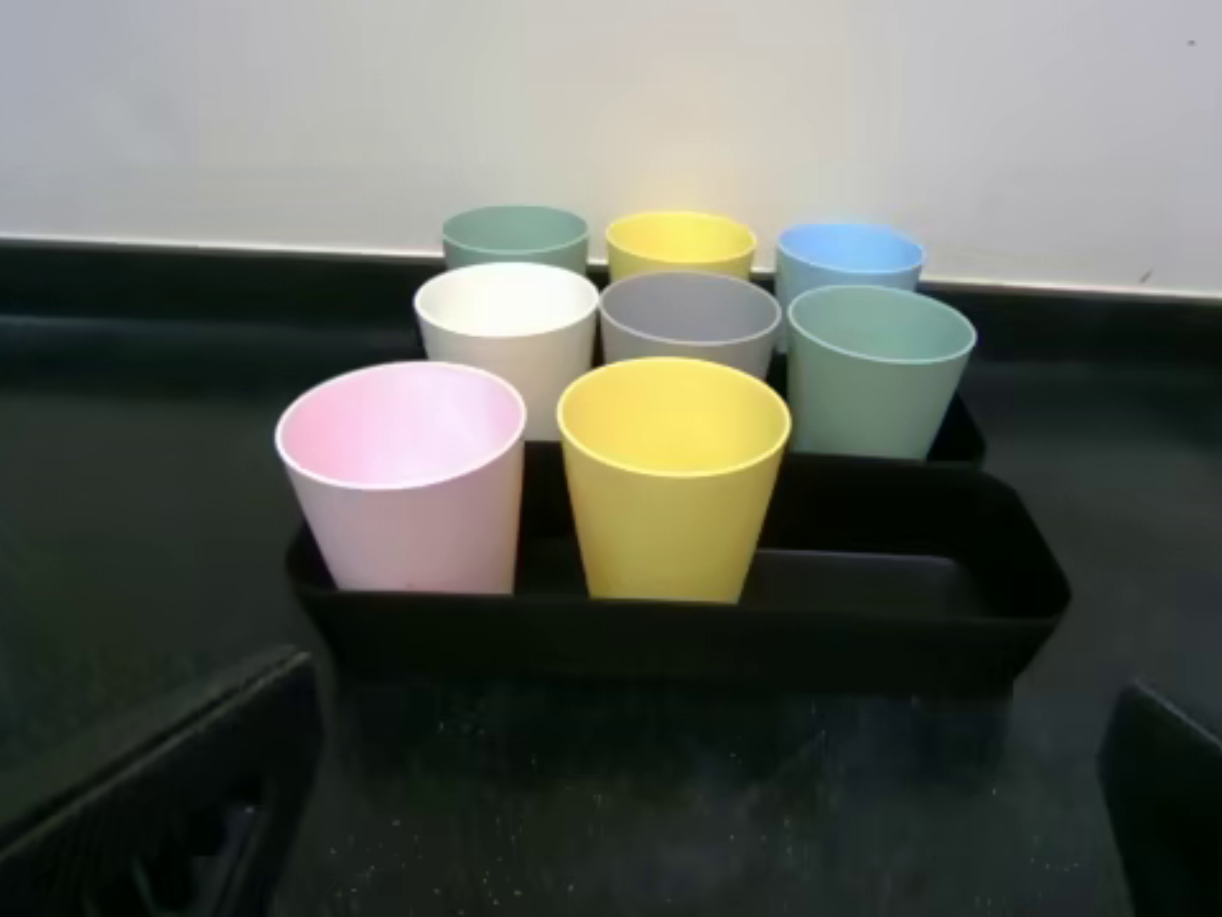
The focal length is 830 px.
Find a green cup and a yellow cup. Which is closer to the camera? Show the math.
Green cup: pixel (479, 227), depth ≈ 46.3 cm
Yellow cup: pixel (673, 424), depth ≈ 32.0 cm
Comparison: 32.0 < 46.3
Answer: yellow cup
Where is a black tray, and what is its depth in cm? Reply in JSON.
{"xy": [905, 589], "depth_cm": 34.3}
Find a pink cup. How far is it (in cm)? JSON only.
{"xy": [400, 434], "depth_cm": 30.5}
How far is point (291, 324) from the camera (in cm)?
52.4
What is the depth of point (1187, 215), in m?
0.488
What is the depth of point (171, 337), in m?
0.511
